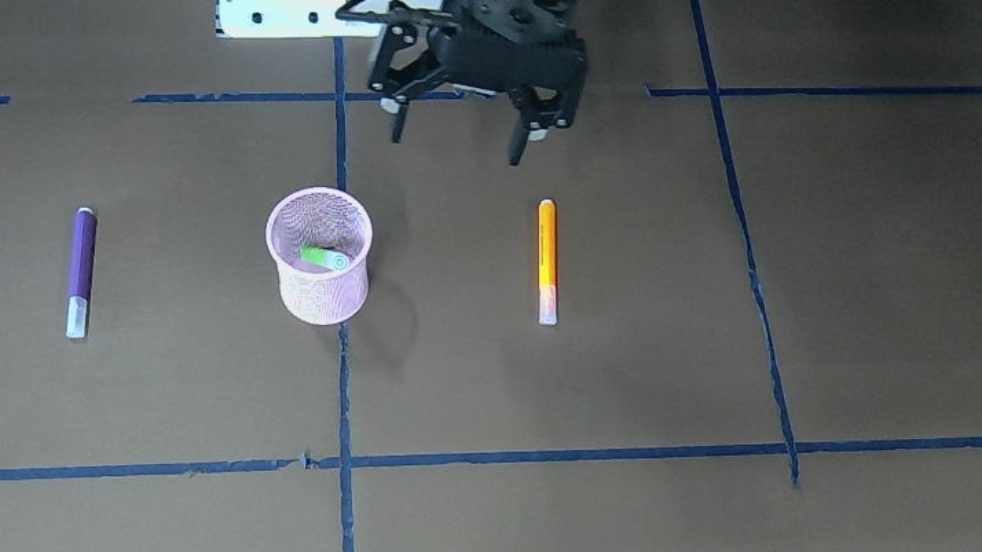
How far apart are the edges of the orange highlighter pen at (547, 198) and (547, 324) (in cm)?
13.1
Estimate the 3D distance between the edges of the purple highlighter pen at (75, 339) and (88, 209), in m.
0.132
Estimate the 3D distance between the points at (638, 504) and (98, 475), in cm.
47.0
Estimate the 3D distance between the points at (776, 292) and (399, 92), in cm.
46.1
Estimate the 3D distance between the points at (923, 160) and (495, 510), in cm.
60.4
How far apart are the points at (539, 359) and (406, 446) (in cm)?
15.1
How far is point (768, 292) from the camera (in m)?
0.921
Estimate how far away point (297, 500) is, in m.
0.815
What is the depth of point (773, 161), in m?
0.988
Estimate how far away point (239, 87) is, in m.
0.994
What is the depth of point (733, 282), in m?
0.928
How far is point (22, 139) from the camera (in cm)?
95.7
